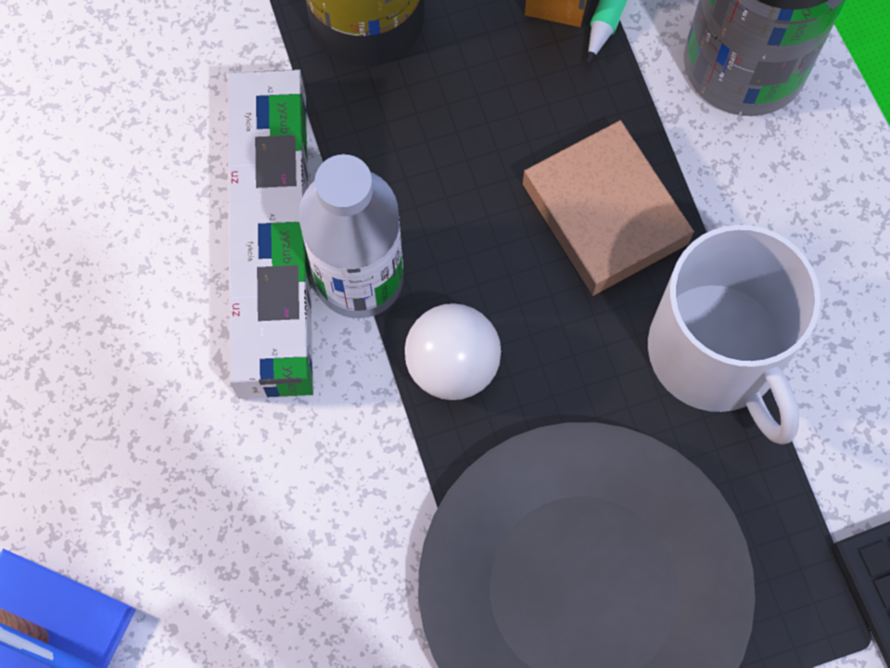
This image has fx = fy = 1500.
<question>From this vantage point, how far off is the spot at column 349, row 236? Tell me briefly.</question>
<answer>31.9 in or so.</answer>
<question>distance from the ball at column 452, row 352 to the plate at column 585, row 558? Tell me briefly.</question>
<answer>Close to 5.7 in.</answer>
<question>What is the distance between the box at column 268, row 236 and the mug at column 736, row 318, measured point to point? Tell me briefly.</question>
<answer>11.4 in or so.</answer>
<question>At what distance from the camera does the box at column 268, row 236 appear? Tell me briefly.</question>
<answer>35.3 in.</answer>
